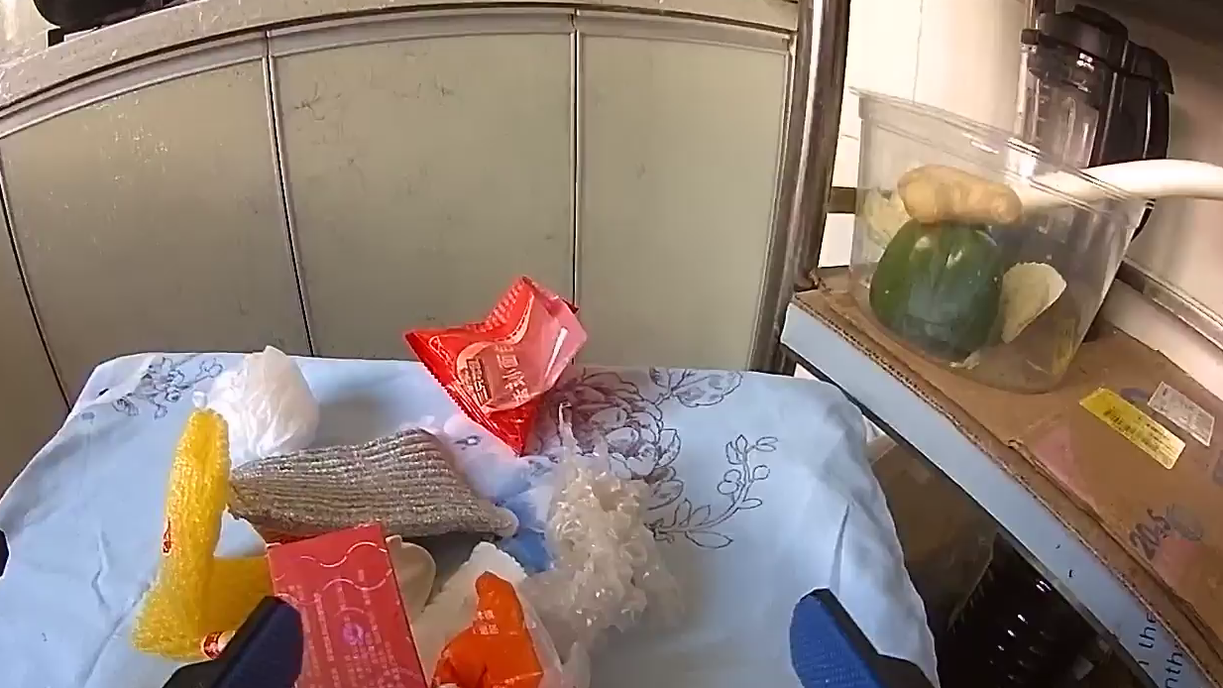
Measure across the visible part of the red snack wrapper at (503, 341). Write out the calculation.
True span ≈ 8.2 cm
Opposite edges: (457, 403), (544, 287)
Apparent span = sqrt((544 - 457)^2 + (403 - 287)^2) = 145 px
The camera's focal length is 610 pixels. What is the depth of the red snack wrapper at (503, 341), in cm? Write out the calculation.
Depth = focal length * true span / apparent span = 610 * 8.2 / 145 = 34.5 cm
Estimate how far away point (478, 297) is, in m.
0.843
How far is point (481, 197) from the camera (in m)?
0.761
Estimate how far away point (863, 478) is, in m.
0.290
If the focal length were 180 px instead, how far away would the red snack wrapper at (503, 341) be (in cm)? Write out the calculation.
Depth = focal length * true span / apparent span = 180 * 8.2 / 145 = 10.2 cm
